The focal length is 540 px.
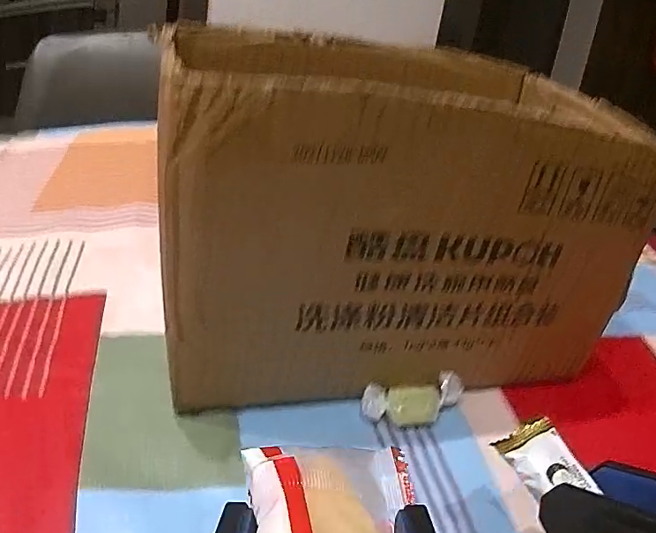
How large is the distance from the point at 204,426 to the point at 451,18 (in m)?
3.648

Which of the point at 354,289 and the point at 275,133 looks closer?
the point at 275,133

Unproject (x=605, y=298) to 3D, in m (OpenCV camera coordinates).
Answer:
(0.146, 0.011, 0.260)

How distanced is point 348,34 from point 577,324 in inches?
48.73

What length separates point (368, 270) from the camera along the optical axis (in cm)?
21.5

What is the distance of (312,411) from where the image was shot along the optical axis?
0.250 metres

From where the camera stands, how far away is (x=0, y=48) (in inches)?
105.08

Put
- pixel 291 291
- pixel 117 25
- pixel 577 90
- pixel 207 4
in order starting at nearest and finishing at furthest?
pixel 291 291, pixel 207 4, pixel 117 25, pixel 577 90

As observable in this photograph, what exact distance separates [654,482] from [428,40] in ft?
4.663

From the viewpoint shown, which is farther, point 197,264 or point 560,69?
point 560,69

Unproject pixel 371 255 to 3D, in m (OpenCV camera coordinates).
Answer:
(0.017, -0.004, 0.211)

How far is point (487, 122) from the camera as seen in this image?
0.189 metres

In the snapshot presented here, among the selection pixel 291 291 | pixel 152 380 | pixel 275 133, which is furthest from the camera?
pixel 152 380

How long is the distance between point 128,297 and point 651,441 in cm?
32.3

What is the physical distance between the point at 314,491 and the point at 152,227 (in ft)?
1.040

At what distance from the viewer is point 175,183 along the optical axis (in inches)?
6.97

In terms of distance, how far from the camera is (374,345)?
0.239 m

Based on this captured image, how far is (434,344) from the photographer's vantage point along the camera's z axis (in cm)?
24.9

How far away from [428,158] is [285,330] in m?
0.090

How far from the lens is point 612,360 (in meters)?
0.328

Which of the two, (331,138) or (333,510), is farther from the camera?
(331,138)

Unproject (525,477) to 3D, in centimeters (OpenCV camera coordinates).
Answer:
(6.4, 6.6, 15.7)

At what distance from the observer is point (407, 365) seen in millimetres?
253
